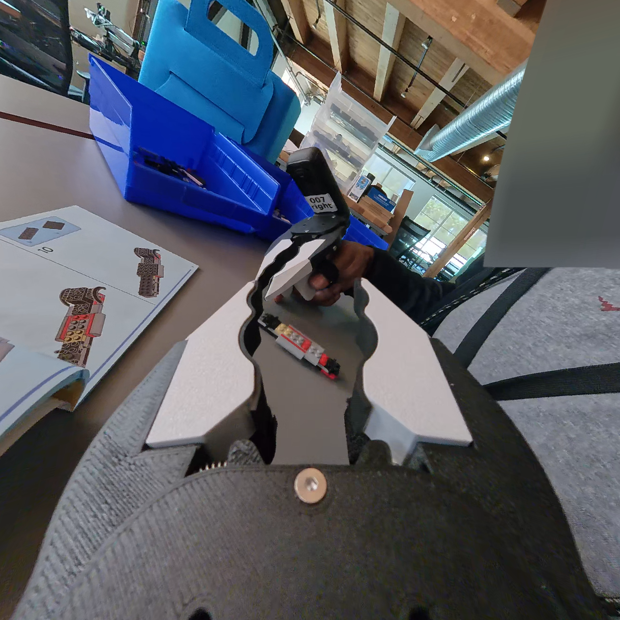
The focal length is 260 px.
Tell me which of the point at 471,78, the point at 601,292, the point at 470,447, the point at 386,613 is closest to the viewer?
the point at 386,613

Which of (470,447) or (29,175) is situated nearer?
(470,447)

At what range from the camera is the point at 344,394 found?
270 millimetres

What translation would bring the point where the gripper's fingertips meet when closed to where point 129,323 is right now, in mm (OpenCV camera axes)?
(-131, 26, 37)

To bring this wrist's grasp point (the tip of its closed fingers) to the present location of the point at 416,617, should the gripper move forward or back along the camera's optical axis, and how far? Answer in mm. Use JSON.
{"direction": "back", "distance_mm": 112}

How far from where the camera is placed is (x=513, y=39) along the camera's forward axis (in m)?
2.704

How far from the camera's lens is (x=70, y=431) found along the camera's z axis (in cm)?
12.5

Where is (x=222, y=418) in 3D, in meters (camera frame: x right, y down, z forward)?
(-0.022, 0.028, 0.066)

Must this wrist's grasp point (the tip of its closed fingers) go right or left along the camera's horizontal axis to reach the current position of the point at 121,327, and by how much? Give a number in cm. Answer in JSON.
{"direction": "left", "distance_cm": 13.3}

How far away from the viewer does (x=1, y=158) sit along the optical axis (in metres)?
0.255

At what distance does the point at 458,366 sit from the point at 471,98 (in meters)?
6.102

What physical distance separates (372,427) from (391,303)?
0.188 feet

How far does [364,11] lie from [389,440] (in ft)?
22.173

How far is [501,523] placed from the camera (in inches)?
1.91

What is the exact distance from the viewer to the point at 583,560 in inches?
5.59

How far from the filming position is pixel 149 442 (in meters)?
0.062

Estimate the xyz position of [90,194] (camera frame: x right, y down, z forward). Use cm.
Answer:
(-24.7, -13.0, 29.3)

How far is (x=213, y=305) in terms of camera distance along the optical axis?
0.262 metres

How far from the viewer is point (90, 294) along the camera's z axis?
189mm

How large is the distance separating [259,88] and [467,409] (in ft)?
2.465

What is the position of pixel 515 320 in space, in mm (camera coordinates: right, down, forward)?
(197, 10, 249)

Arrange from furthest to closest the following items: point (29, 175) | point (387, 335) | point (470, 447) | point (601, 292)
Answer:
point (29, 175), point (601, 292), point (387, 335), point (470, 447)

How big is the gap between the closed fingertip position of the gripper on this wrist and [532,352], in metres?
0.206

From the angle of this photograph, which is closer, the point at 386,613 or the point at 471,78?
the point at 386,613

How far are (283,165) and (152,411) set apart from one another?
1.861 meters

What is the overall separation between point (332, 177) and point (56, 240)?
27.8cm

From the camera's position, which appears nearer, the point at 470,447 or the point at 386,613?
the point at 386,613
